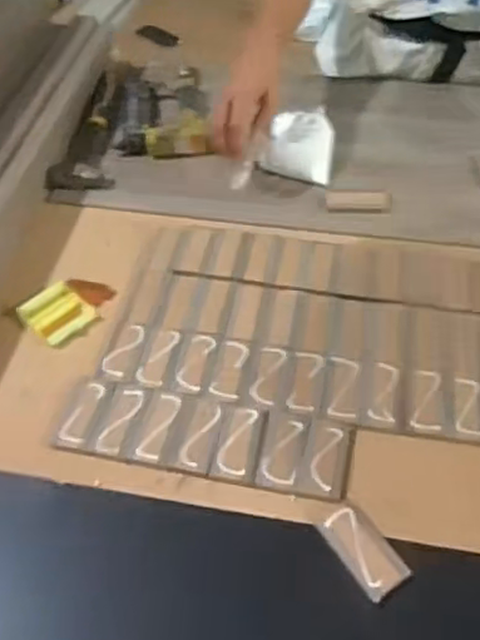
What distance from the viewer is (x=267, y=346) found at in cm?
78.5

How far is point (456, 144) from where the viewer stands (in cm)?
97.0

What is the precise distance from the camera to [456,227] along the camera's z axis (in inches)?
35.04

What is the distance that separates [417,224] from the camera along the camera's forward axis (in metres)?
0.896

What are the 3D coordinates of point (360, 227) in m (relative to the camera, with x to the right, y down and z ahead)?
(0.155, -0.120, 0.904)

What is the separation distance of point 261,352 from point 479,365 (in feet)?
0.748

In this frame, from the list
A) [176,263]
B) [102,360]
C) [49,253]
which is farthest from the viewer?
[49,253]

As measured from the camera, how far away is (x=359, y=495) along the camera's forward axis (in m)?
0.679

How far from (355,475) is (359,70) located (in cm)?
69.8

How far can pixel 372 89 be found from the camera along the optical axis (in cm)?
109.0

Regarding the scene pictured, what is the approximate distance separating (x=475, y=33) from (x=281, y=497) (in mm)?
725

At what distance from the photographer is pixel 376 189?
933mm

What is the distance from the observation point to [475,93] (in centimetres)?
104.5

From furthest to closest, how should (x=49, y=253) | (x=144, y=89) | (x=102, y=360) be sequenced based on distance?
(x=144, y=89)
(x=49, y=253)
(x=102, y=360)

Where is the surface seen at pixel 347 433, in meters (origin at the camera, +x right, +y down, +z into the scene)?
(0.105, 0.108, 0.713)

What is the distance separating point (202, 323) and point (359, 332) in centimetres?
17.4

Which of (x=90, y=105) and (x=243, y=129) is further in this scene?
(x=90, y=105)

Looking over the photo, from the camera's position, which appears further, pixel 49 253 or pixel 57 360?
pixel 49 253

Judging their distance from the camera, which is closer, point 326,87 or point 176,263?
point 176,263

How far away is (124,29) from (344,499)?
187.8 centimetres

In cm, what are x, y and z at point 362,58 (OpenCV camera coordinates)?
(19.9, -42.2, 109.5)

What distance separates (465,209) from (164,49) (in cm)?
146.6

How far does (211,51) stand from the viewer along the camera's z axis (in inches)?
79.33
